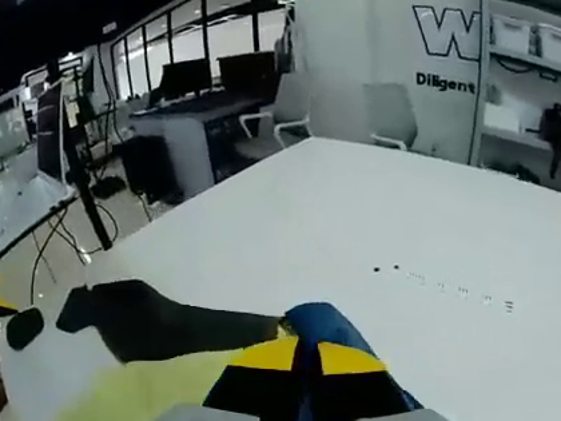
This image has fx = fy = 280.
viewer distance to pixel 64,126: 524mm
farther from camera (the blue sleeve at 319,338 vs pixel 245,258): pixel 245,258
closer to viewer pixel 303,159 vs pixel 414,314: pixel 414,314
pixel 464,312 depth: 317mm
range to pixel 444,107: 2010mm
